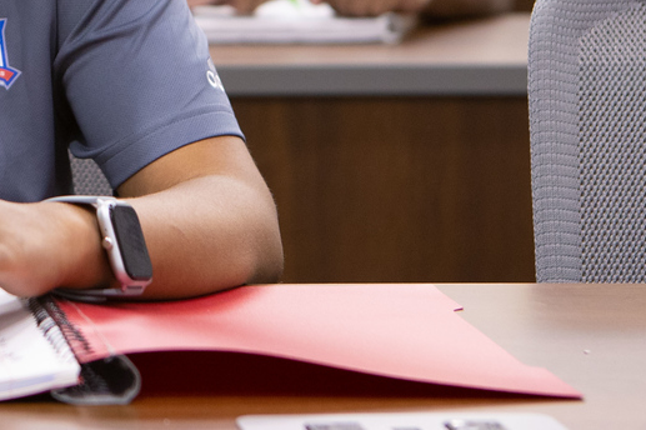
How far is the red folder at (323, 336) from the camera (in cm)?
198.2
